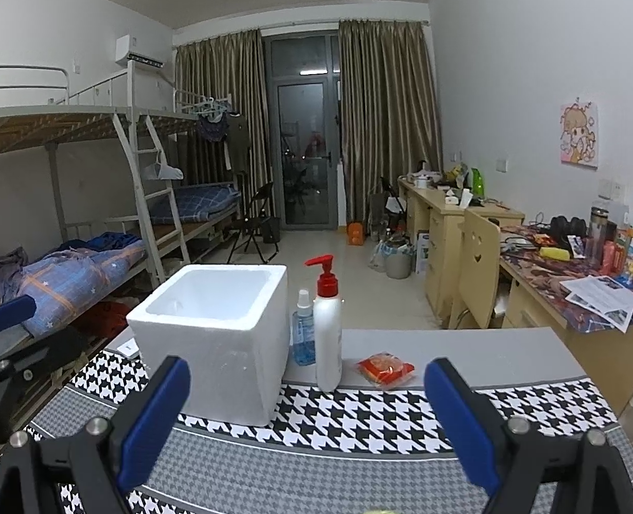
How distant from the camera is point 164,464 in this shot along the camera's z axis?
289 mm

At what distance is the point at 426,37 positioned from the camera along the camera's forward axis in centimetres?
304.2

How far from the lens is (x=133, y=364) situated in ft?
1.555

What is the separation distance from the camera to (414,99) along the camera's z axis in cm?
329.8

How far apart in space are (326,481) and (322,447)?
51mm

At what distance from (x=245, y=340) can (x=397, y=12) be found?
4233 millimetres

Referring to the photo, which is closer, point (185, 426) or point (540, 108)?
point (185, 426)

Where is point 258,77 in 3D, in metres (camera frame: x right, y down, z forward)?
(-0.690, -2.219, 3.383)

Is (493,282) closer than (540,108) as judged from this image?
Yes

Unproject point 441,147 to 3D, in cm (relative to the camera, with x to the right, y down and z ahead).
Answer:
(149.9, -132.0, 340.6)

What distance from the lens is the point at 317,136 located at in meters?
3.759

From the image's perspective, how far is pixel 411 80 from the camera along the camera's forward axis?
3218mm

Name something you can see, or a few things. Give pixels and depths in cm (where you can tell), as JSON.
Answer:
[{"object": "tabletop", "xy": [306, 468], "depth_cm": 30.0}, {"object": "pump bottle", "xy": [328, 329], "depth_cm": 39.2}, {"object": "spray bottle", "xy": [303, 334], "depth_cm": 47.5}, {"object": "foam box", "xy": [213, 319]}, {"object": "red packet", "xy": [384, 365], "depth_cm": 44.1}]

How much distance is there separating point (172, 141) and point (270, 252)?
2.076 metres

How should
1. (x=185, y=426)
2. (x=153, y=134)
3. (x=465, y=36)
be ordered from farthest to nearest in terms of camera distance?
(x=465, y=36) → (x=153, y=134) → (x=185, y=426)

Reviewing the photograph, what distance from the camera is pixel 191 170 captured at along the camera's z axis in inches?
151.55

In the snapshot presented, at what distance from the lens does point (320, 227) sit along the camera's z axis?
4.129 meters

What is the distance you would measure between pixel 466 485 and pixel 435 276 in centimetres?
181.5
